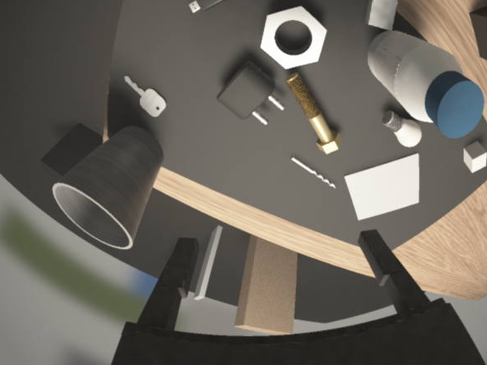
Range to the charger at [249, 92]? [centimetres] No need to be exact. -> about 15 centimetres
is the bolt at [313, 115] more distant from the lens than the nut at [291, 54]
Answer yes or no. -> yes
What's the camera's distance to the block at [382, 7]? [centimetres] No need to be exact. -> about 10 centimetres
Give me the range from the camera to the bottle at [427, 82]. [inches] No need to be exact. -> about 3 inches
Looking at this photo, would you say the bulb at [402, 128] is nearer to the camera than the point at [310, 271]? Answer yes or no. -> yes
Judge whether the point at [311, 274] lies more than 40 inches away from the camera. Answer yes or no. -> yes
